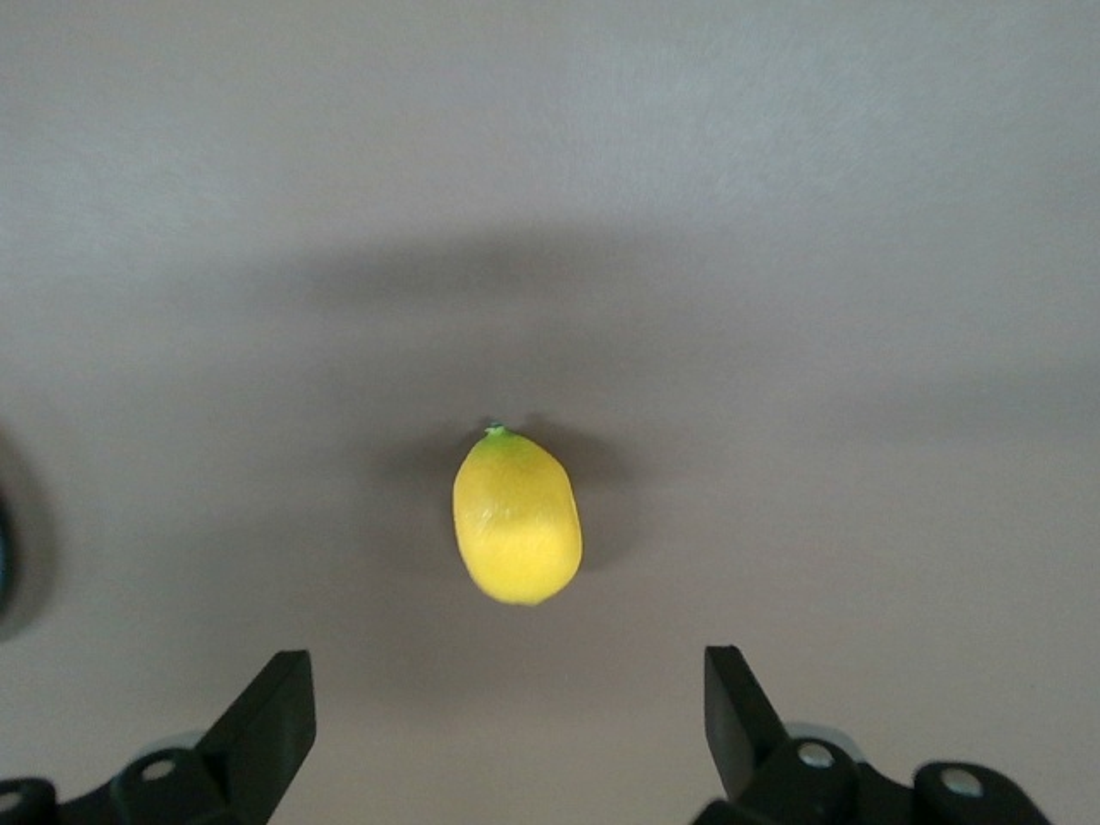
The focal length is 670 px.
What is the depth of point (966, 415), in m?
0.335
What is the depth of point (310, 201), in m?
0.332
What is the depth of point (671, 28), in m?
0.293
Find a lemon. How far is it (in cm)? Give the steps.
Pixel: (518, 525)
Endpoints: (505, 427), (527, 604)
Size in pixels = √((527 - 505)² + (604 - 427)²) = 178 px
Actual size ≈ 9.2 cm
Distance = focal length × actual size / size in pixels = 670 × 9.2 / 178 = 34.6 cm
